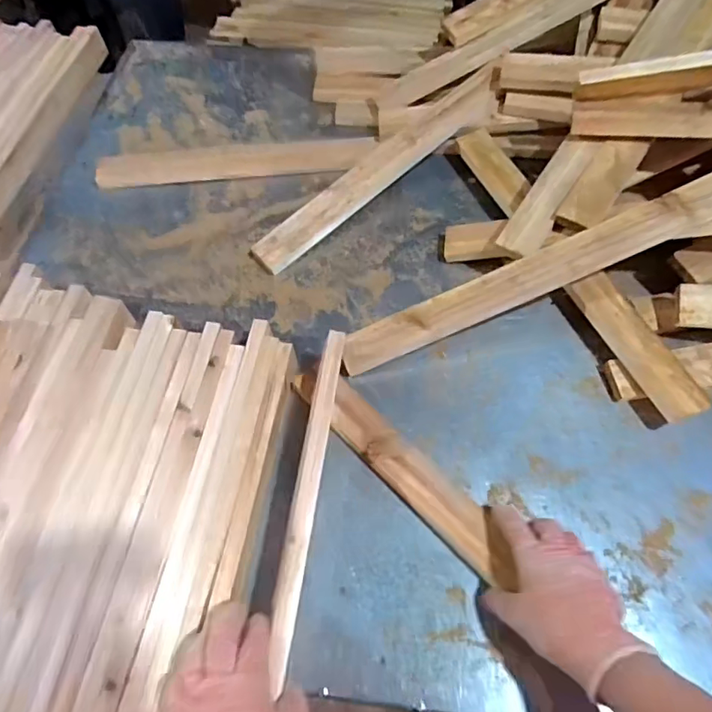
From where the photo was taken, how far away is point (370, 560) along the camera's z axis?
0.58 m

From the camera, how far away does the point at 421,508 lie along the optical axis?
1.924ft

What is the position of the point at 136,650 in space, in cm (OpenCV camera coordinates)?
(-20.5, 27.4, 49.7)

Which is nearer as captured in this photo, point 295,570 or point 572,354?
point 295,570

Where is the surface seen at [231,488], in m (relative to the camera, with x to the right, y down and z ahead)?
(-0.132, 0.141, 0.569)

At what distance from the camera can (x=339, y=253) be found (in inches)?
30.66

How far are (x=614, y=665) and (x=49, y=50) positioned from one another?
3.940ft

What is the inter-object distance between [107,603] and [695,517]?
25.04 inches

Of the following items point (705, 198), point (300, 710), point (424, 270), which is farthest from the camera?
point (424, 270)

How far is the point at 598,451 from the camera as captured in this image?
0.63 meters

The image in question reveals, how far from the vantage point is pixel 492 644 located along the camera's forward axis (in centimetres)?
53.3

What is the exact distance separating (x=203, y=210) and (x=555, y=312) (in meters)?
0.54

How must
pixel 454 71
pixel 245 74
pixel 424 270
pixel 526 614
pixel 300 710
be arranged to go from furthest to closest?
1. pixel 245 74
2. pixel 454 71
3. pixel 424 270
4. pixel 526 614
5. pixel 300 710

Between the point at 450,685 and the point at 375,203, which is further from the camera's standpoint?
the point at 375,203

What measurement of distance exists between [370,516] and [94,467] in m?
0.31

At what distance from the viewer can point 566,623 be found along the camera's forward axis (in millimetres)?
463

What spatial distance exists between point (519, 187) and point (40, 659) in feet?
2.64

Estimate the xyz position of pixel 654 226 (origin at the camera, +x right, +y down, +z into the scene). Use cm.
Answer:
(36.1, -15.6, 64.6)

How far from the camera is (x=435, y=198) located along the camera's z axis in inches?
32.57

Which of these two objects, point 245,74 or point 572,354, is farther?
point 245,74

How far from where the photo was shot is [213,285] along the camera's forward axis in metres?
0.75

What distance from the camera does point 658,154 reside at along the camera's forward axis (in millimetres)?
731

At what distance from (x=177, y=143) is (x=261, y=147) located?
141mm
